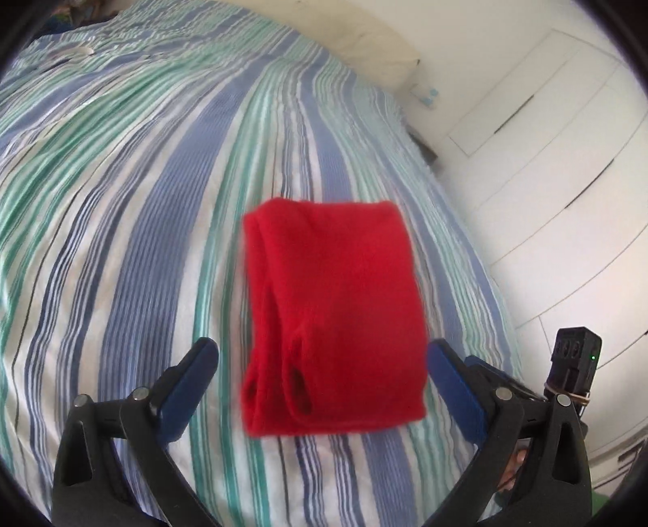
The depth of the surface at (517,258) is 101.3 centimetres.
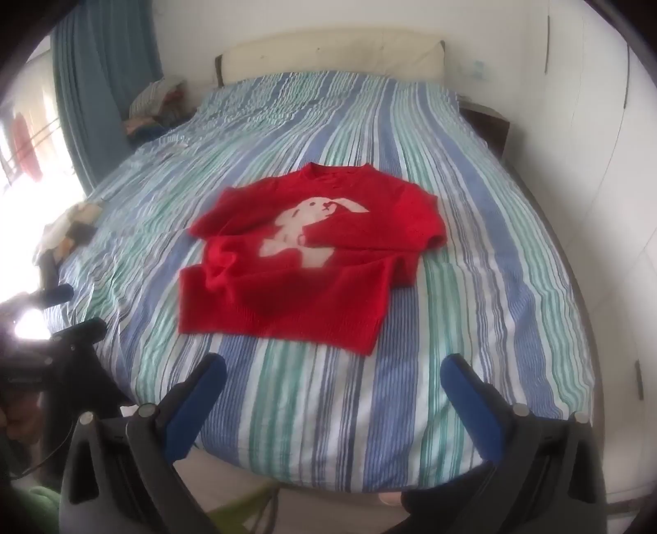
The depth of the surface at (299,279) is 32.4 centimetres.
